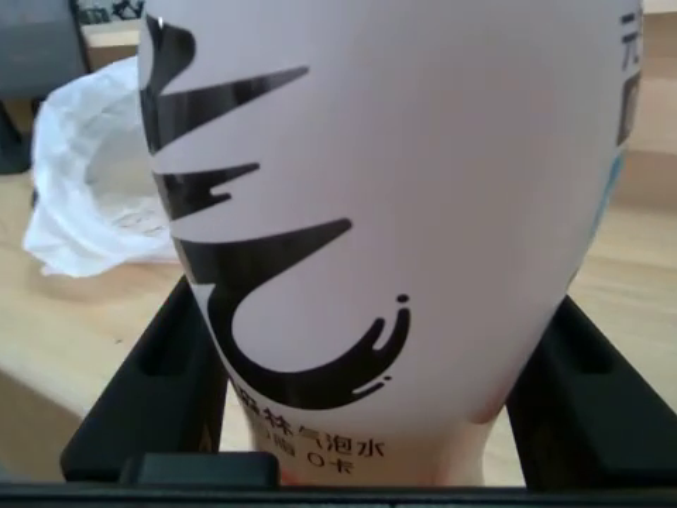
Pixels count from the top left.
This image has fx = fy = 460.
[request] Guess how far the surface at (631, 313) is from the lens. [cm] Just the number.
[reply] 33.3
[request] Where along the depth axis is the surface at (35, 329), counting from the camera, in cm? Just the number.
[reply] 39.7
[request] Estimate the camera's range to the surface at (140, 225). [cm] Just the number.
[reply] 53.1
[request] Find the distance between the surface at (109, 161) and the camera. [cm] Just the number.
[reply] 60.0
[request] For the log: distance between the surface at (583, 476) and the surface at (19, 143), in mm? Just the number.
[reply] 1037
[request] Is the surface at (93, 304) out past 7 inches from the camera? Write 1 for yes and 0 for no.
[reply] 1
